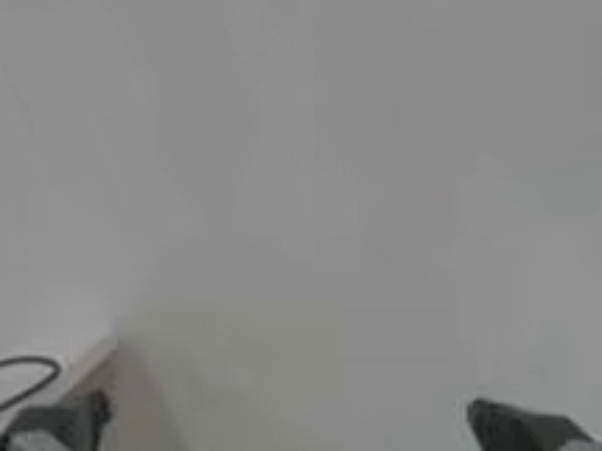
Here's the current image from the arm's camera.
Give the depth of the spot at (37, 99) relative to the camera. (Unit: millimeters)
802
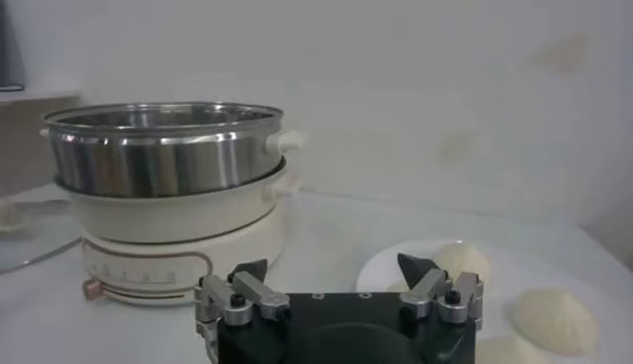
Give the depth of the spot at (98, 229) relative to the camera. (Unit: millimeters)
378
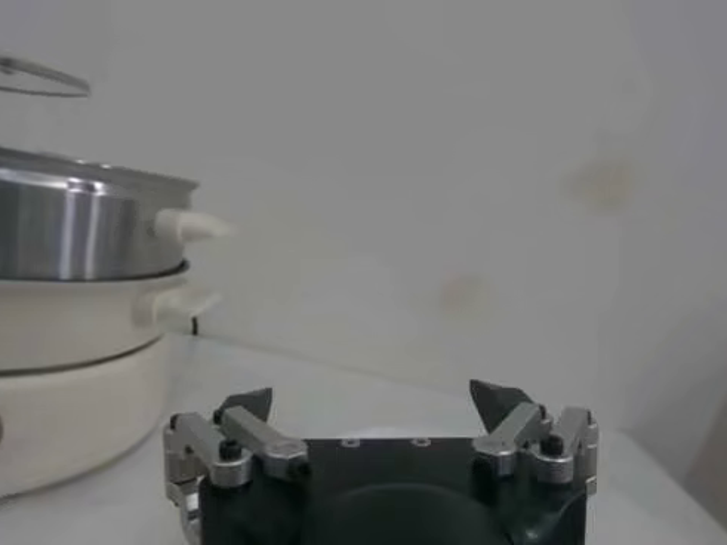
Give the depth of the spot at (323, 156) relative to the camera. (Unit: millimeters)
686
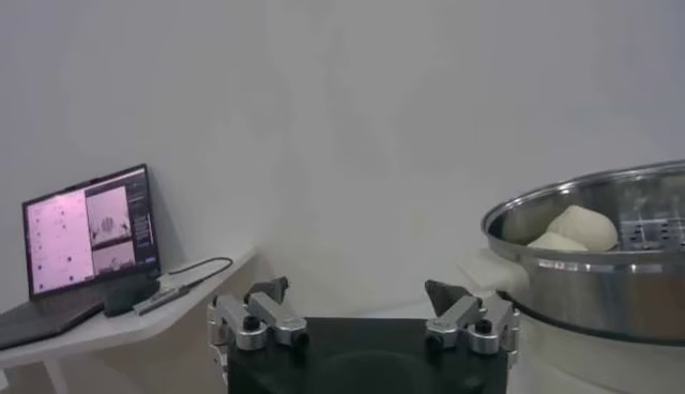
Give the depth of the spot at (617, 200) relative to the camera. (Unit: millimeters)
467
